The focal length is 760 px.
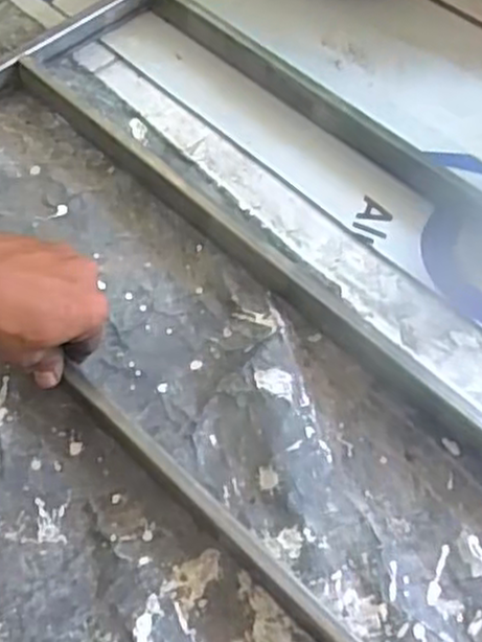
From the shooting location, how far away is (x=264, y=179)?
2.253 ft

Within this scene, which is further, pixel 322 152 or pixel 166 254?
pixel 322 152

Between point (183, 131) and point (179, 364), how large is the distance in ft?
0.816

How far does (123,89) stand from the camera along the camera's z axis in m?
0.727

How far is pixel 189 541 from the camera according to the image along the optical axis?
0.523m

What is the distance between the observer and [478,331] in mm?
634

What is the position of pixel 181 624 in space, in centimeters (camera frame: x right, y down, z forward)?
(-3.9, 18.6, 49.3)

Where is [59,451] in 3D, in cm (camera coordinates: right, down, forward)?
(-12.7, 8.9, 52.9)

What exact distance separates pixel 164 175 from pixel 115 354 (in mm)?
157

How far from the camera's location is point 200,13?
2.459ft

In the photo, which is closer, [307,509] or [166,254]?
[307,509]

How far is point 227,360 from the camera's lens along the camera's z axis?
58.3 cm

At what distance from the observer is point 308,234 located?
66.4 centimetres

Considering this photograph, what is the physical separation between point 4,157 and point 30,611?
1.259 feet

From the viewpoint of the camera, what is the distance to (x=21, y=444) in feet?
1.735

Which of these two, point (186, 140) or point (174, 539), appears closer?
point (174, 539)

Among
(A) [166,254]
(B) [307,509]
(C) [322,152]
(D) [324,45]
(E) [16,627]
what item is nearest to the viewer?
(E) [16,627]

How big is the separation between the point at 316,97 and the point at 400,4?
19.7 cm

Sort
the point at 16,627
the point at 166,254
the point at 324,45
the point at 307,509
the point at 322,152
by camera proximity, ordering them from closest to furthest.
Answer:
1. the point at 16,627
2. the point at 307,509
3. the point at 166,254
4. the point at 322,152
5. the point at 324,45

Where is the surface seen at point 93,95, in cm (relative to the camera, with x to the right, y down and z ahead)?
(-14.5, -22.1, 71.5)

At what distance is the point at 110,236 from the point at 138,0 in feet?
0.957

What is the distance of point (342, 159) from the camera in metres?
0.700

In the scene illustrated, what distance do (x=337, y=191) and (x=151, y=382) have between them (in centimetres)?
25.0
